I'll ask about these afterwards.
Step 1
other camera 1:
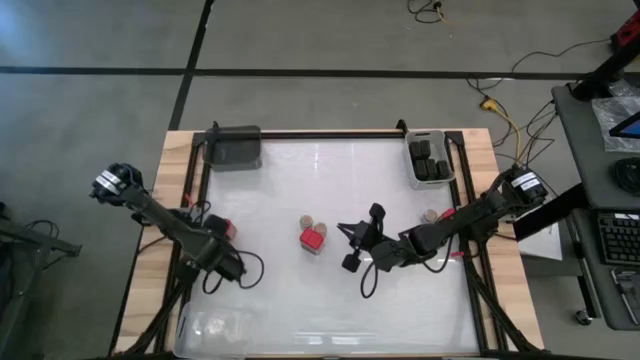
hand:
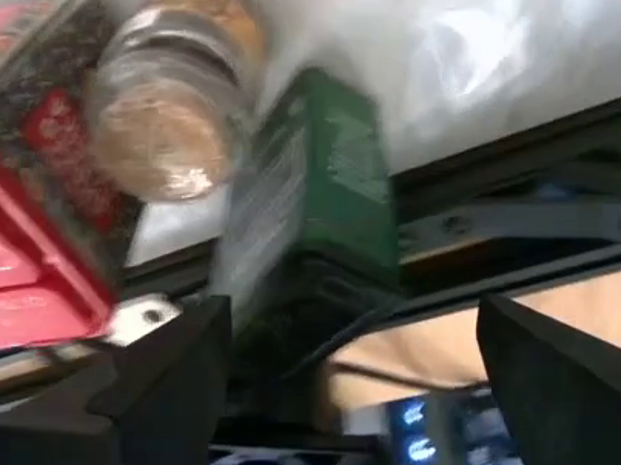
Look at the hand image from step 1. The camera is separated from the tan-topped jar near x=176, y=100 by 10.3 cm.
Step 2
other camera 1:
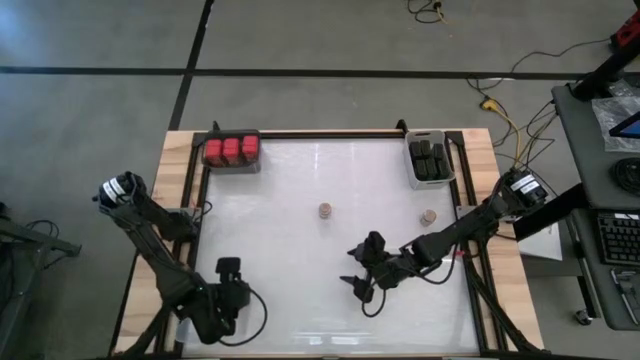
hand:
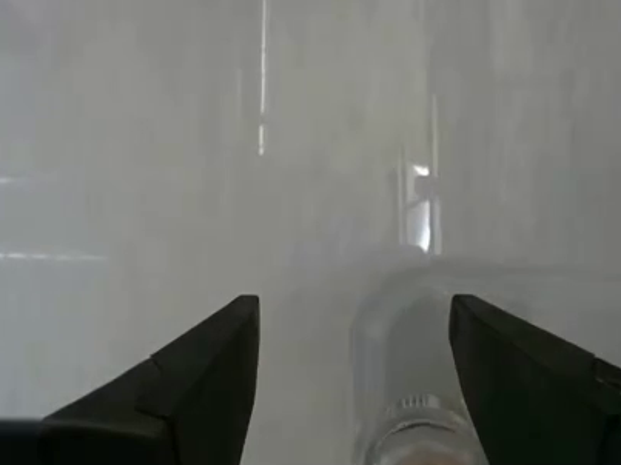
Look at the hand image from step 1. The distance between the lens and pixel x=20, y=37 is 10.9 cm.
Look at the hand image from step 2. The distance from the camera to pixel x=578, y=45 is 19.5 cm.
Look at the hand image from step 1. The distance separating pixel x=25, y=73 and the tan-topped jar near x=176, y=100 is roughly 3.3 cm.
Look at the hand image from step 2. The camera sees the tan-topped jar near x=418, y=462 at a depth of 13.5 cm.
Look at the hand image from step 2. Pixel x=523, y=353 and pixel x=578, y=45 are 16.7 cm apart.
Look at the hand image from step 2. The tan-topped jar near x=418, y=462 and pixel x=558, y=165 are 12.5 cm apart.
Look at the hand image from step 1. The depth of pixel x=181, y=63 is 10.6 cm.
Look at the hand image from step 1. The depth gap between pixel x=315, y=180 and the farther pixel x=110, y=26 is 2.1 cm.
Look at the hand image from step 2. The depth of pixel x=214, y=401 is 7.3 cm.
